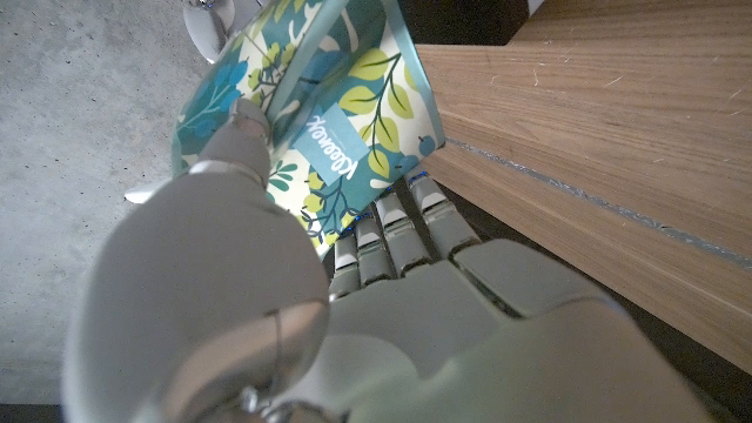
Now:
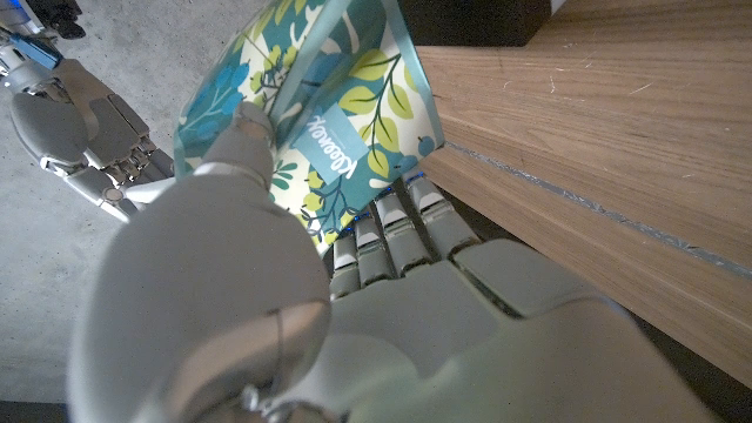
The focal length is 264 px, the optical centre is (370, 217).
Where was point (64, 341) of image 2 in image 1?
[64, 342]
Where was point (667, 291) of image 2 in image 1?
[646, 270]
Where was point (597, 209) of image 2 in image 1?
[580, 195]
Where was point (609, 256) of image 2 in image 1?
[593, 239]
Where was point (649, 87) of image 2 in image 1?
[620, 80]
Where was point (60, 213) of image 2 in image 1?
[56, 215]
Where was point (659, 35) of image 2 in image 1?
[627, 33]
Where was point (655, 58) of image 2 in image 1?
[624, 53]
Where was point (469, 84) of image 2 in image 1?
[459, 78]
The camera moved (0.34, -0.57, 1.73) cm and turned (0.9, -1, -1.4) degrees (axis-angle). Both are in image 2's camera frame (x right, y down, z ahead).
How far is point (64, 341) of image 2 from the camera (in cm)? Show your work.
Match in image 1: (64, 342)
Lens distortion: small, but non-square pixels can throw off triangulation
Estimated depth ≈ 94.0 cm
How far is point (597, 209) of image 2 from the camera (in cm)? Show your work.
Match in image 1: (580, 195)
Lens distortion: small
Corrected for the turn = (580, 195) rotated by (-0.9, 1, 1.4) degrees = (588, 204)
Shift in x = 588 − 597 = -9 px, too small to triangulate
Estimated depth ≈ 34.6 cm
